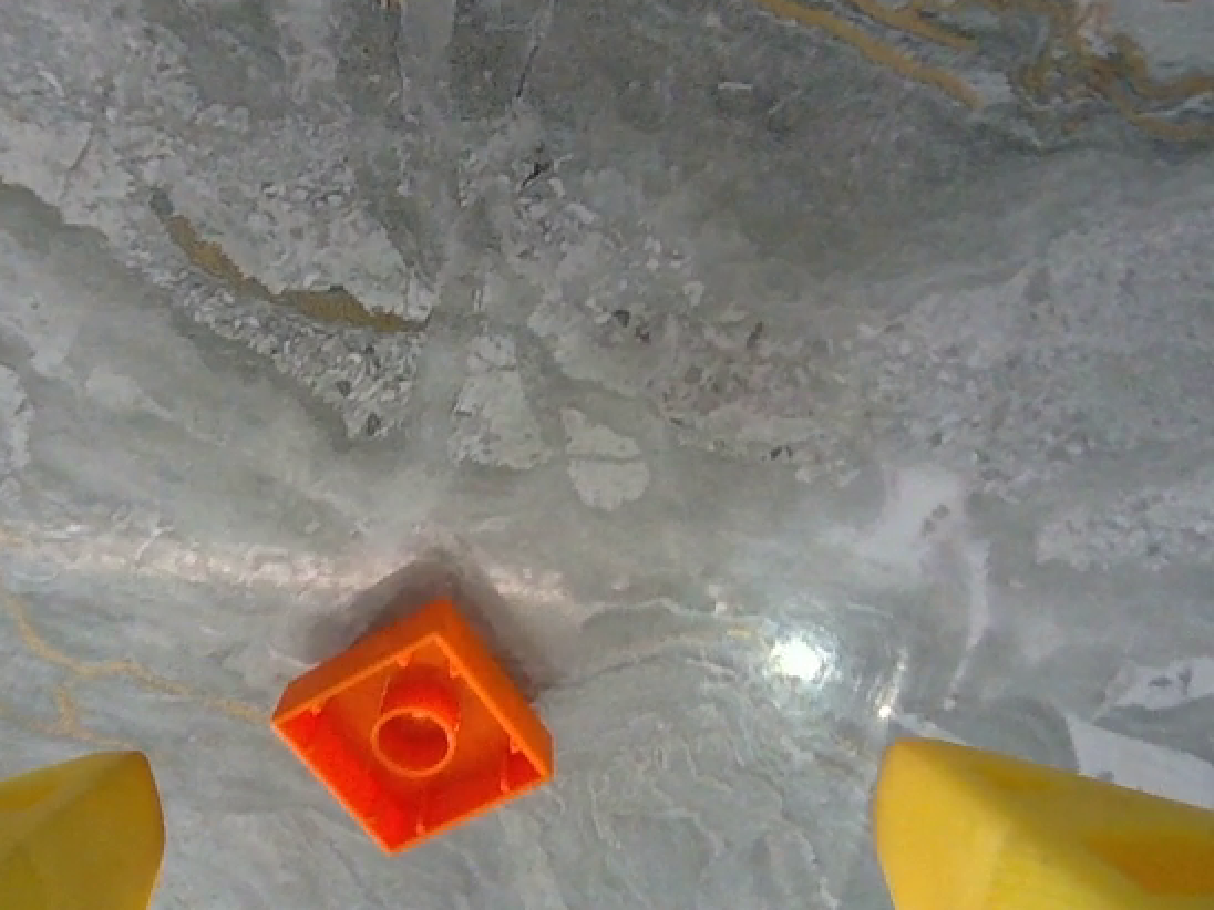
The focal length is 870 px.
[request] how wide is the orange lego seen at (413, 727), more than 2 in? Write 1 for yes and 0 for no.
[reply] 0
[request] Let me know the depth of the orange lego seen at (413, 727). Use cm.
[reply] 13.7 cm
